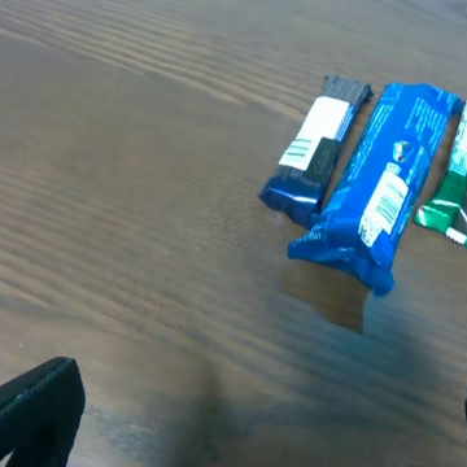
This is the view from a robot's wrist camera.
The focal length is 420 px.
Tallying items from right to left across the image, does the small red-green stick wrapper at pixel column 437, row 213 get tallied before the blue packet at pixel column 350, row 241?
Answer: yes
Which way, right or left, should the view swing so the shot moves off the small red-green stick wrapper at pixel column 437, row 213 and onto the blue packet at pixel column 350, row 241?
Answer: left
